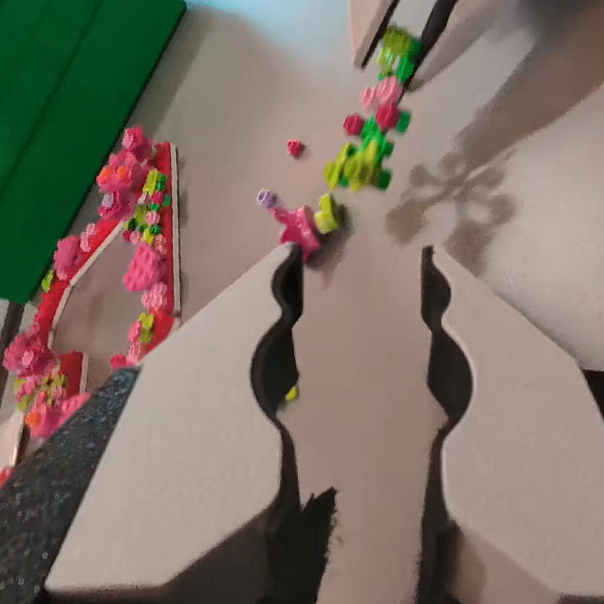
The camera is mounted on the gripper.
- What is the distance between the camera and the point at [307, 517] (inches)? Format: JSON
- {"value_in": 6.7}
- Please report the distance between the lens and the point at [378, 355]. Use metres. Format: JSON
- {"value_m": 0.171}
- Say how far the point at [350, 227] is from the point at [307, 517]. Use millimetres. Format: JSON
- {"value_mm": 97}
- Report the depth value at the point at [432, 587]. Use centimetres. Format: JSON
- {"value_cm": 13.2}
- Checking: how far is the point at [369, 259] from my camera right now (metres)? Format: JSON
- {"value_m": 0.190}
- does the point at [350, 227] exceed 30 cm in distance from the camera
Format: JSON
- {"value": false}
